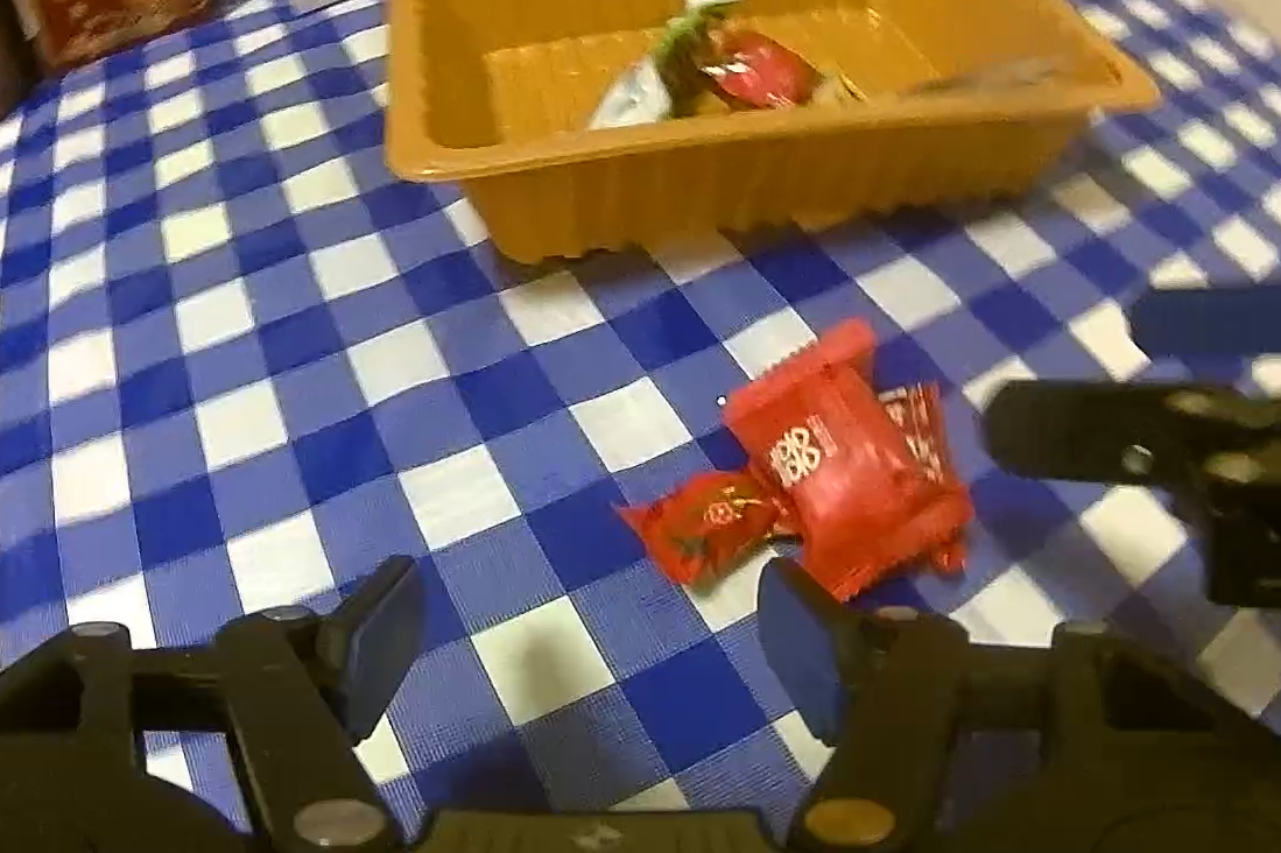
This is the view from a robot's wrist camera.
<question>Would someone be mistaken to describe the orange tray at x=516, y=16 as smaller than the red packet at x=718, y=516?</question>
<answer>yes</answer>
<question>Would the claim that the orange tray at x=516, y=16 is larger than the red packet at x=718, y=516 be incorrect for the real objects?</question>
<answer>no</answer>
